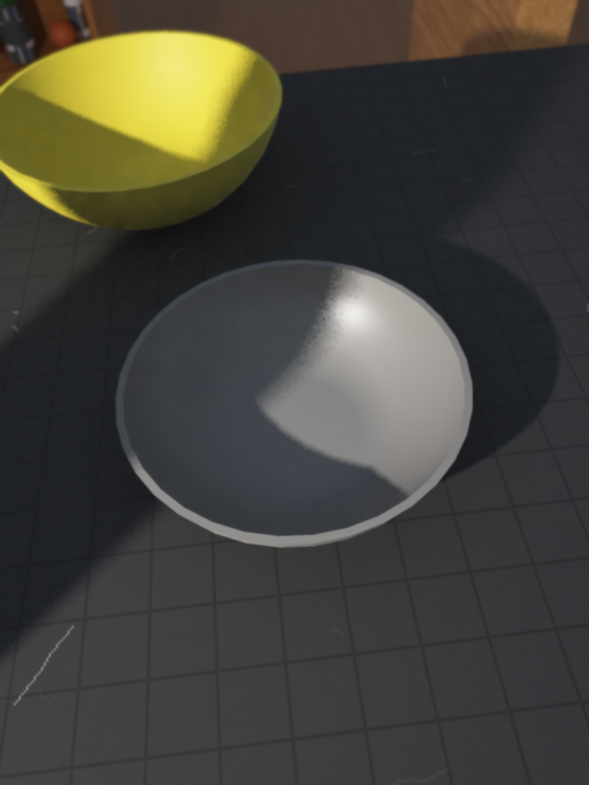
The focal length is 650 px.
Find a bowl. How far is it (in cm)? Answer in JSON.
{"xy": [294, 402], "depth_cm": 29.3}
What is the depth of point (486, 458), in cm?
27.6
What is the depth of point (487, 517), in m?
0.26
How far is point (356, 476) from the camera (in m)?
0.27
